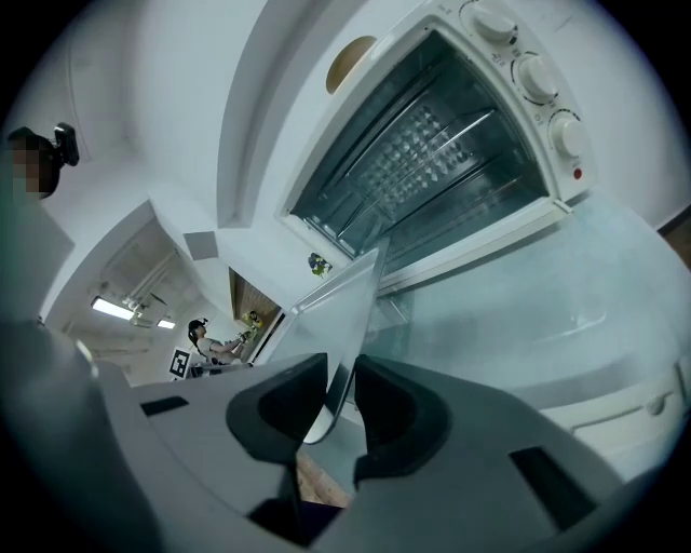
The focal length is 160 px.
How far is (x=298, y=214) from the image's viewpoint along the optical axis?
27.5 centimetres

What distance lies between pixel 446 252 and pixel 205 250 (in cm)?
145.7

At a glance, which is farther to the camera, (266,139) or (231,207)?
(231,207)

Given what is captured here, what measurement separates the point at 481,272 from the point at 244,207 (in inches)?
43.72

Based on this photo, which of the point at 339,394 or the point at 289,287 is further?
the point at 289,287

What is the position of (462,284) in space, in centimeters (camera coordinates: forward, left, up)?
(19.0, -16.0, -1.1)

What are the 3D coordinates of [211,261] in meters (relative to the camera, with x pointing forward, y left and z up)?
(1.513, 1.447, 0.162)

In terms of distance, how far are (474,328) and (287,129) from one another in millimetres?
753

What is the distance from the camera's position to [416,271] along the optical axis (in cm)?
24.2

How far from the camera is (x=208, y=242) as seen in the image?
0.964m

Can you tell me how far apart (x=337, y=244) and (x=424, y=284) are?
170 millimetres

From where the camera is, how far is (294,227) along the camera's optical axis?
275 millimetres

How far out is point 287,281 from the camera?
105.7 centimetres

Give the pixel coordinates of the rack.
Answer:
[433,150]

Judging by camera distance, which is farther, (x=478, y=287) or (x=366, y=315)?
(x=478, y=287)

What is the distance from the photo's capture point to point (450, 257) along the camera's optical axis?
7.92 inches

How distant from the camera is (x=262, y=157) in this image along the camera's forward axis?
57.6 centimetres

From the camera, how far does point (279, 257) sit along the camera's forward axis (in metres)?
1.066
